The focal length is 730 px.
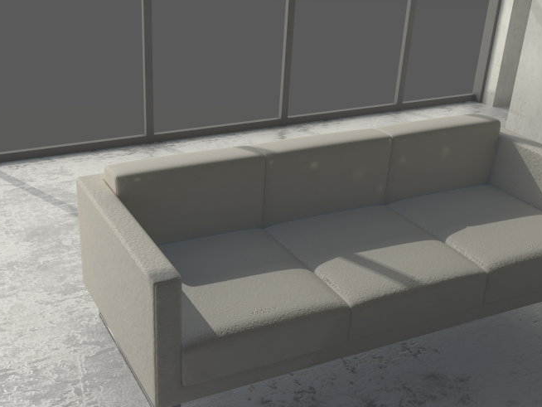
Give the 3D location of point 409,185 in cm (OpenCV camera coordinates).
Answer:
(57, -7, 308)

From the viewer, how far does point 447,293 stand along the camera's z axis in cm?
251

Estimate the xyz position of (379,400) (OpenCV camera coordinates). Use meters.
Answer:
(0.36, 0.66, 2.47)

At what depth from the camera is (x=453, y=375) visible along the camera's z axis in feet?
8.61

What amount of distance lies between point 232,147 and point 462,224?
3.07 ft

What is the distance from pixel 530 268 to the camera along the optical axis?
105 inches

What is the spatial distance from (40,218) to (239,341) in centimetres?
179

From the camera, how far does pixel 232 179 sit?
2.64m

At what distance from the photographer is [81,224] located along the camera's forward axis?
8.54 feet

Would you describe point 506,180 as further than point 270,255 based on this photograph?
Yes

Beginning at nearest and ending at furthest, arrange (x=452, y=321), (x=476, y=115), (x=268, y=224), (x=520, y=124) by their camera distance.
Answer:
(x=452, y=321) → (x=268, y=224) → (x=476, y=115) → (x=520, y=124)

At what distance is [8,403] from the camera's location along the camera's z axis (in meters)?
2.34

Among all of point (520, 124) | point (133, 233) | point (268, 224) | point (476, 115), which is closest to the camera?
point (133, 233)

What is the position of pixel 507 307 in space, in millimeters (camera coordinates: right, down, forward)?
(864, 383, 2732)

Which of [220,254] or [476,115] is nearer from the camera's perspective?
[220,254]

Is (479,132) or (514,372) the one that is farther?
(479,132)

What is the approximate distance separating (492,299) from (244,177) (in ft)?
3.23

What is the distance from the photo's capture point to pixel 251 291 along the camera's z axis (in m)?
2.33

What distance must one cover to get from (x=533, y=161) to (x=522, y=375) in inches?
36.0

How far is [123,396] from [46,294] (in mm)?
738

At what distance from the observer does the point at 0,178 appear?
3.98 metres

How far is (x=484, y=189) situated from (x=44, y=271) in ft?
6.32

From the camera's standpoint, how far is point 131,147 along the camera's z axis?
4511 mm
